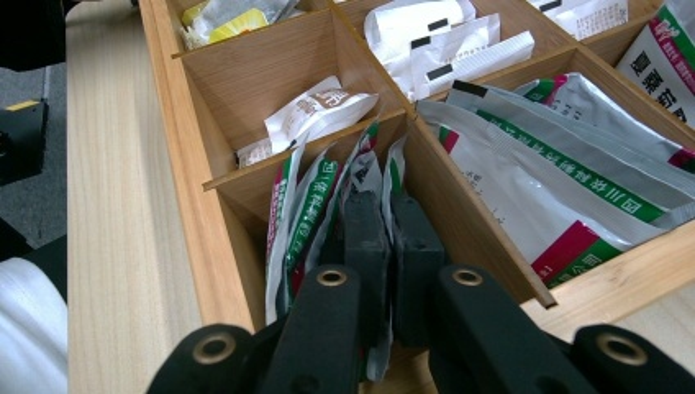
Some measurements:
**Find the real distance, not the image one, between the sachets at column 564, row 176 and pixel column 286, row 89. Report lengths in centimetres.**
13.0

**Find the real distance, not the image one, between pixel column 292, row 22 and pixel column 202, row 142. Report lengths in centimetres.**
7.0

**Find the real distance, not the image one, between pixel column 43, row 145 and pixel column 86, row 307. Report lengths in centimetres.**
117.7

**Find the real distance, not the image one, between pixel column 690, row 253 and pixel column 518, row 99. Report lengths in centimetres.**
5.9

